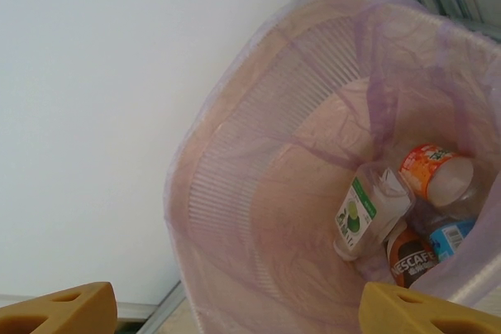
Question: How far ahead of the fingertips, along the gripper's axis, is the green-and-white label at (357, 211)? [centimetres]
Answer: Estimated 26.8 centimetres.

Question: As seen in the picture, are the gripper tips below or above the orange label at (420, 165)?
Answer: In the picture, the gripper tips are below the orange label at (420, 165).

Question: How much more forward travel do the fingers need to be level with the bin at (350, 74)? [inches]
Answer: Close to 10.1 inches.

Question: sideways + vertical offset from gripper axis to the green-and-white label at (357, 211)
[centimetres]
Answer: Go 14.4 centimetres right and 13.9 centimetres down.

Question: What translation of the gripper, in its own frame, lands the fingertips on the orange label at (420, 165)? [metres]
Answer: Move 0.194 metres right, 0.069 metres down and 0.249 metres forward.

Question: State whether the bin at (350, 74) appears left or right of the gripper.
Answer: The bin at (350, 74)? right.

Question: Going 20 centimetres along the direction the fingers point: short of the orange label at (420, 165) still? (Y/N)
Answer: Y

